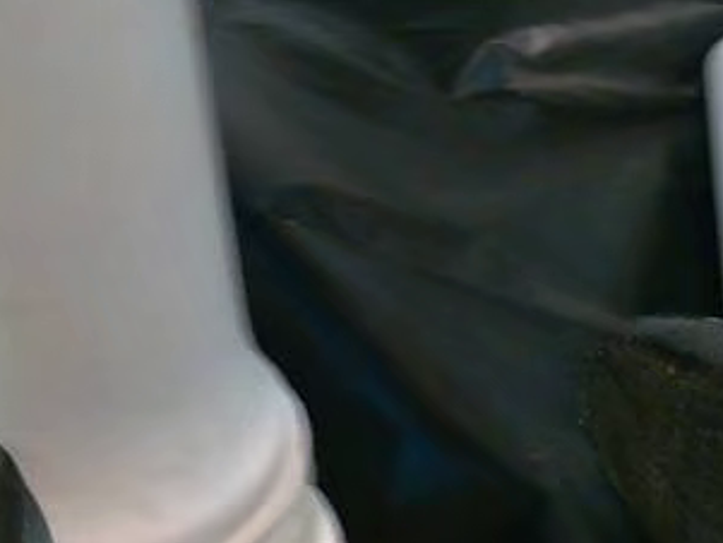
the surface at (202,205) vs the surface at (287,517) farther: The surface at (287,517).
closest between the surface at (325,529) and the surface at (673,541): The surface at (673,541).
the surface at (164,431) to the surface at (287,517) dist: 24 mm.
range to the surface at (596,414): 106 mm.
